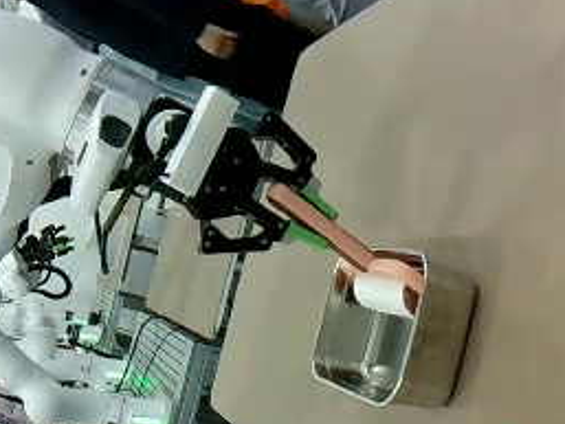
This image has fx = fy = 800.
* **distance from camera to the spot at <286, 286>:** 104 centimetres
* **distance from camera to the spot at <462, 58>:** 76 centimetres
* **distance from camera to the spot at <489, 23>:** 72 centimetres
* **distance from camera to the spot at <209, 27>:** 203 centimetres
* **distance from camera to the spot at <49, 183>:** 65 centimetres
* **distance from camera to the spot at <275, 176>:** 65 centimetres
